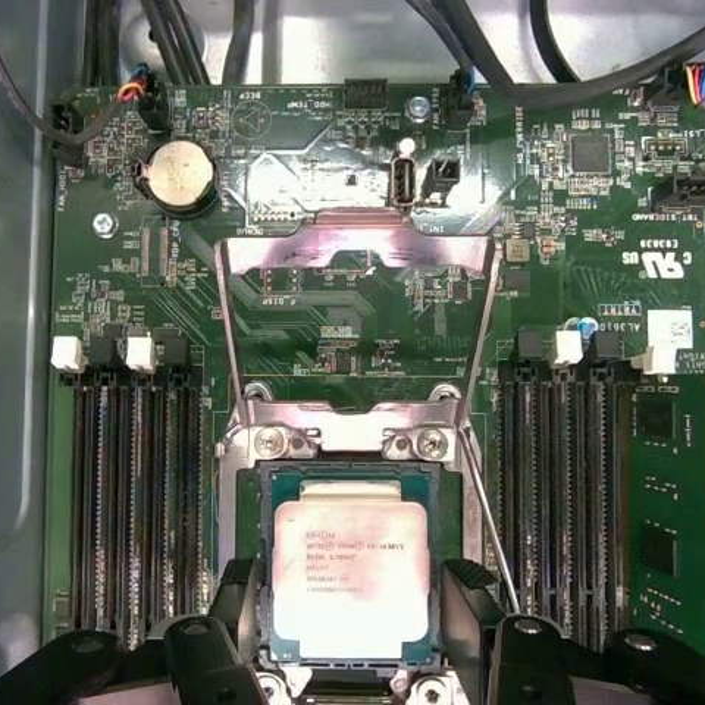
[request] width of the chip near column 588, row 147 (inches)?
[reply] 0.5 inches.
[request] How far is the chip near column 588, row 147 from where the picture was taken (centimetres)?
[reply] 17.3 centimetres.
